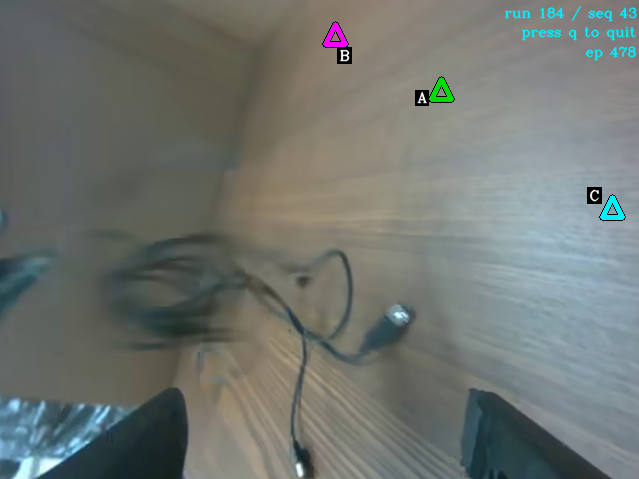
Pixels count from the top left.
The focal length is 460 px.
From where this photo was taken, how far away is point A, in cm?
It's 34.4 cm away.
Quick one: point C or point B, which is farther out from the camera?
point B
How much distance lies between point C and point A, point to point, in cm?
My estimate is 17.5 cm.
